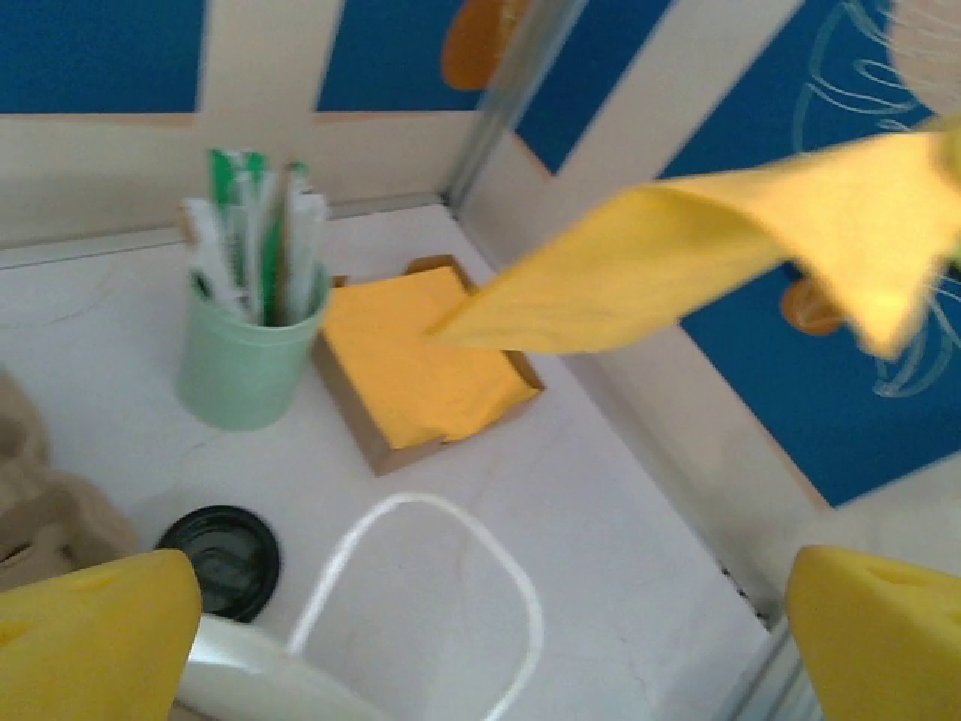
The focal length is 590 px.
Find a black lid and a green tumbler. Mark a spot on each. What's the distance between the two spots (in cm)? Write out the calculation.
Black lid: pixel (231, 549), depth ≈ 44.9 cm
Green tumbler: pixel (242, 368), depth ≈ 46.7 cm
Gap across the image ≈ 13.8 cm
Depth gap = 46.7 − 44.9 = 1.8 cm
Straight-line distance = √(gap across the image² + depth gap²) = √(13.8² + 1.8²) = 13.9 cm
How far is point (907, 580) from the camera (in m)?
0.078
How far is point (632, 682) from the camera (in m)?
0.567
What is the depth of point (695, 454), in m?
0.762
